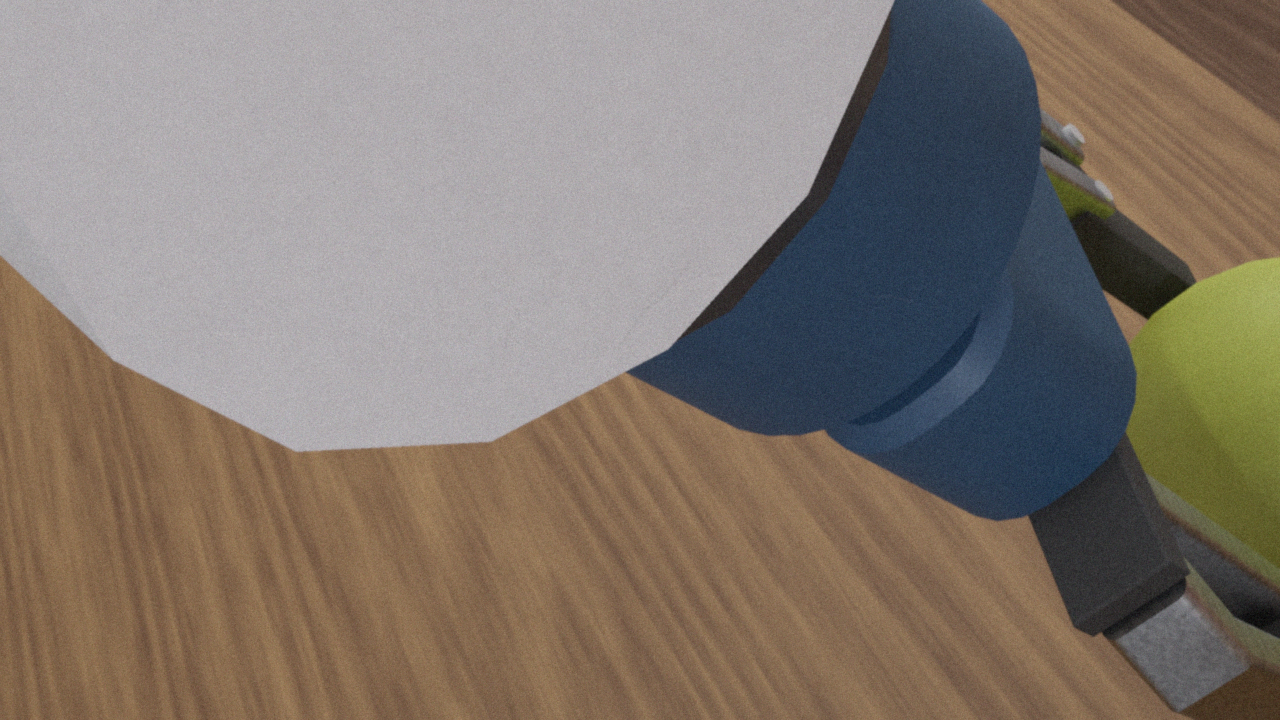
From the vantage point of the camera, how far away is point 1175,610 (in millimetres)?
308

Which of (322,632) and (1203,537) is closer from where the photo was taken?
(1203,537)

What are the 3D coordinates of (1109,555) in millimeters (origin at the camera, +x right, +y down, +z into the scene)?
(66, 27, 311)

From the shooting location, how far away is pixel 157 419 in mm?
633

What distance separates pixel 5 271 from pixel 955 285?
497 millimetres

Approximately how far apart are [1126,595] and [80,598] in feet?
1.103

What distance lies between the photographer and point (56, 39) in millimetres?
185

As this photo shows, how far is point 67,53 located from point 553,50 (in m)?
0.050

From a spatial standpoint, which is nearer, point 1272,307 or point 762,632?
point 1272,307

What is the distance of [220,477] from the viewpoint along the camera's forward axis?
0.605 m

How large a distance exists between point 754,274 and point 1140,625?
8.6cm

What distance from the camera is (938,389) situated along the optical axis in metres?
0.296

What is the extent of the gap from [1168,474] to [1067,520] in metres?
0.062

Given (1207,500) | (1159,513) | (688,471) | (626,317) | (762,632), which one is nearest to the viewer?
(626,317)

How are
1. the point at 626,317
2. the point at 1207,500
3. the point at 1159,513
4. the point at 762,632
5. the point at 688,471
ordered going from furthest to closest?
the point at 688,471
the point at 762,632
the point at 1207,500
the point at 1159,513
the point at 626,317

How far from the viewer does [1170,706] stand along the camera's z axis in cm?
31.5

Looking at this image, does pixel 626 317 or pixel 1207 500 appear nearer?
pixel 626 317

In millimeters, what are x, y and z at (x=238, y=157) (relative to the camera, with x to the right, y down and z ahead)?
(-36, -18, 200)

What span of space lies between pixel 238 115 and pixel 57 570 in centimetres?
40.6

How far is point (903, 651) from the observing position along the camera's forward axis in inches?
20.18

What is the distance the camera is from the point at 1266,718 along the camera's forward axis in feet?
1.065

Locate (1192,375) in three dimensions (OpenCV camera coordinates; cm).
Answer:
(9.4, 0.3, 37.5)

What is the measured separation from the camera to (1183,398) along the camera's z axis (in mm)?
375
